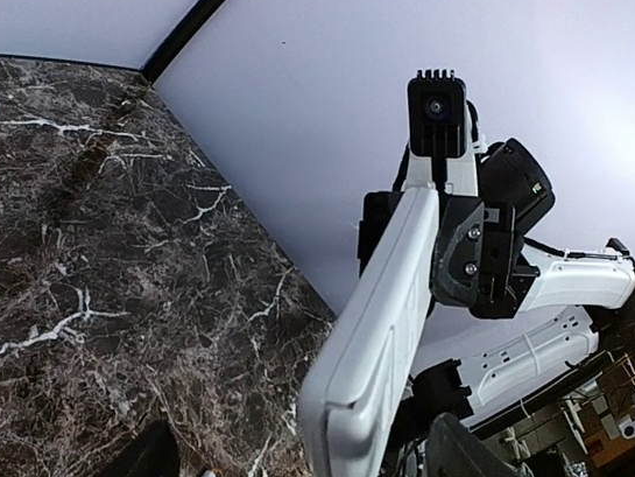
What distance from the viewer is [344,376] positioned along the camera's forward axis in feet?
0.295

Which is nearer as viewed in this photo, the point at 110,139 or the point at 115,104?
the point at 110,139

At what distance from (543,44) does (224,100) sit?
595 millimetres

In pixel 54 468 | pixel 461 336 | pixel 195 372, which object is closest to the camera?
pixel 54 468

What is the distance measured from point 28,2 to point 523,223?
25.13 inches

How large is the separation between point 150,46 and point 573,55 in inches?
30.88

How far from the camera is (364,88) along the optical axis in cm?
65.2

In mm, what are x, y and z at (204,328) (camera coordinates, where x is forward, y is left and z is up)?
(422, 124, -99)

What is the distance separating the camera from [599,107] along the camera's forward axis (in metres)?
0.546

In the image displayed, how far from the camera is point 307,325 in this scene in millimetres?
588

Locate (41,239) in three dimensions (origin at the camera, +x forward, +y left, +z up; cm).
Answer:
(31.0, 25.5, -0.3)

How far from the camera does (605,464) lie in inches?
128.58

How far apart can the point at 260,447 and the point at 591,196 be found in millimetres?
644

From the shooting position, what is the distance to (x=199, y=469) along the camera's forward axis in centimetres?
30.0

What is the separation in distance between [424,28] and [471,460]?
681 mm

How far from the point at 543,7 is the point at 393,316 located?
696 millimetres

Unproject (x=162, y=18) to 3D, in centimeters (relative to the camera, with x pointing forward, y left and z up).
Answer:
(62.8, 28.5, 41.0)

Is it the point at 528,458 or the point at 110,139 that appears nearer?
the point at 110,139

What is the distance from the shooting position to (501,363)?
47.0 cm

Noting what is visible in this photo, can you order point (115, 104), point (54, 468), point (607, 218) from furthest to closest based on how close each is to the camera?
point (607, 218)
point (115, 104)
point (54, 468)

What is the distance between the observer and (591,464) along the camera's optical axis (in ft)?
10.732

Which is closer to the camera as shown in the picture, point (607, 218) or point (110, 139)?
point (110, 139)

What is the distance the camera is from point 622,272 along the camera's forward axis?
37.2 centimetres
